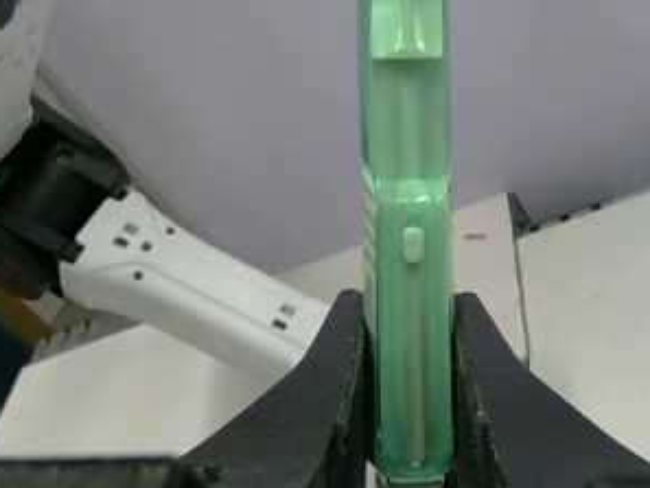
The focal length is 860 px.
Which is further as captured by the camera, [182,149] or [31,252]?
[182,149]

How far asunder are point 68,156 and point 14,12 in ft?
0.558

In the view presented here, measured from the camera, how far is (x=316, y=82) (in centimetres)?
71.8

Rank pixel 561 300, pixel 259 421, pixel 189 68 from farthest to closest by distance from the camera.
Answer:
pixel 189 68 > pixel 561 300 > pixel 259 421

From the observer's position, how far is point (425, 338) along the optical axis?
11.6 centimetres

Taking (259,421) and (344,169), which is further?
(344,169)

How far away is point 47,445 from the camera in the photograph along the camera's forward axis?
905mm

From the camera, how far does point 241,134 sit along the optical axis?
76.3 cm

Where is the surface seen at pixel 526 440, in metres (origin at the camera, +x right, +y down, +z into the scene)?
(0.020, 0.019, 0.083)

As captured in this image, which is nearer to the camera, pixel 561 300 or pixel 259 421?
pixel 259 421

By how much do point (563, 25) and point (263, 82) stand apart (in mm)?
251

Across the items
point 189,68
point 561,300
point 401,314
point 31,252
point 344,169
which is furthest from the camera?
point 344,169

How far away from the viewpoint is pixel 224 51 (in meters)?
0.707

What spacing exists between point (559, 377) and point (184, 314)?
291 mm

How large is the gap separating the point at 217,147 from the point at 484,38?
25.6 cm

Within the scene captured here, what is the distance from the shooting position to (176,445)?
798 mm

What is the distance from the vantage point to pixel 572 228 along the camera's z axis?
2.371 ft

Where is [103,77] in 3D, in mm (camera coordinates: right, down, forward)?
(-184, -140, 738)

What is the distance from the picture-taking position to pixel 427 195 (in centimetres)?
11.3

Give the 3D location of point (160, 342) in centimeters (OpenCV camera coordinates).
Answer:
(-16.7, 10.0, 92.0)

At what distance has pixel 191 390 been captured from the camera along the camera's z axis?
2.751 feet

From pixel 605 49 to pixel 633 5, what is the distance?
43 mm

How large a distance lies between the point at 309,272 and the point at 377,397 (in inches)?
28.88
